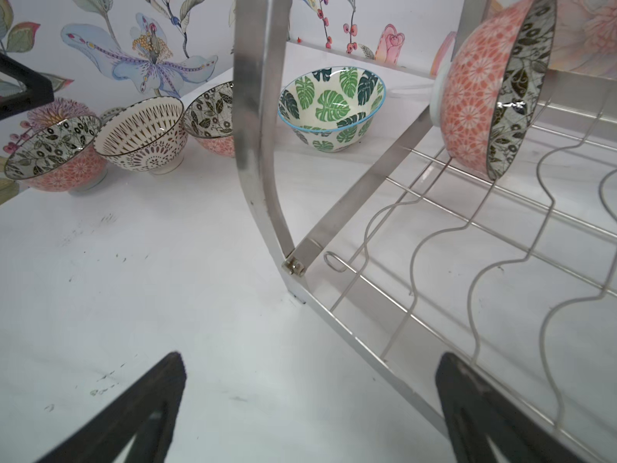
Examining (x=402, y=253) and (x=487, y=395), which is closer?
(x=487, y=395)

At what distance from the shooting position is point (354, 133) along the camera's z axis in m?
0.271

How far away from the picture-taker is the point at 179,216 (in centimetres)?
29.5

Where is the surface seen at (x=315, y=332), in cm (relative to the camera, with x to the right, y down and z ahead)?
(0.5, 7.2, 20.3)

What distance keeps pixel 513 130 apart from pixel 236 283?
281 mm

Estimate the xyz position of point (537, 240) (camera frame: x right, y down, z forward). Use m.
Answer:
(0.185, 0.007, 0.208)

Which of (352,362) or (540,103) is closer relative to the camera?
(352,362)

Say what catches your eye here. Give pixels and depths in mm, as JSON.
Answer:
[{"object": "rack", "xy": [264, 120], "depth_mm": 103}]

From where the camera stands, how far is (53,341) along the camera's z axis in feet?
0.767

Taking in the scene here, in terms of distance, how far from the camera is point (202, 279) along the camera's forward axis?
0.245 meters

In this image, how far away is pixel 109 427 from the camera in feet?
0.211

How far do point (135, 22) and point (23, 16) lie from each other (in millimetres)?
136

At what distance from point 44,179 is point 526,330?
0.482 metres

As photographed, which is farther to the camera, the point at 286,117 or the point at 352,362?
the point at 286,117

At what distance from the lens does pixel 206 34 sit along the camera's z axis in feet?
1.618

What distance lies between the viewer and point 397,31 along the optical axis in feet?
1.339

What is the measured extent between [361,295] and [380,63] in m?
0.421

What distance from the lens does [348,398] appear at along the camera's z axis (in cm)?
17.6
